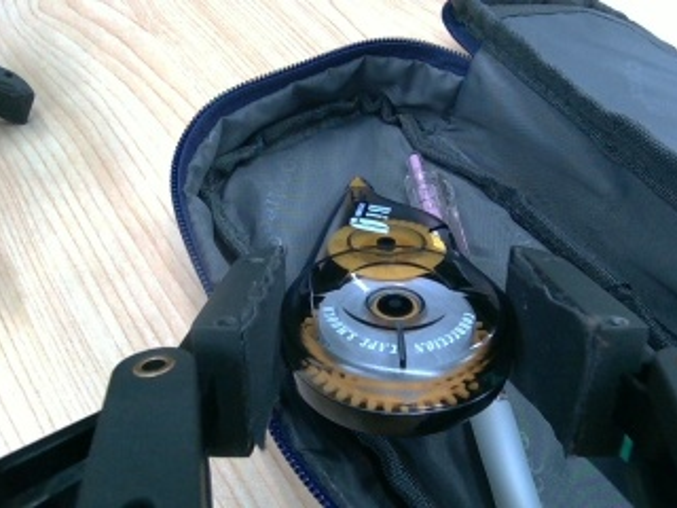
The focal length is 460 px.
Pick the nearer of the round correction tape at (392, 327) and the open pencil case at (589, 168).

the round correction tape

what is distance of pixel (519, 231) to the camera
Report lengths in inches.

6.3 inches

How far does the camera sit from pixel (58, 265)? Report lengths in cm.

18.2 centimeters

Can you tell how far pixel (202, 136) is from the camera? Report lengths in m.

0.146 meters

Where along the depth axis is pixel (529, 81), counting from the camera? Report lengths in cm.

14.8 centimeters

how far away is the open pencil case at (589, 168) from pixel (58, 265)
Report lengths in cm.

19.4 centimeters

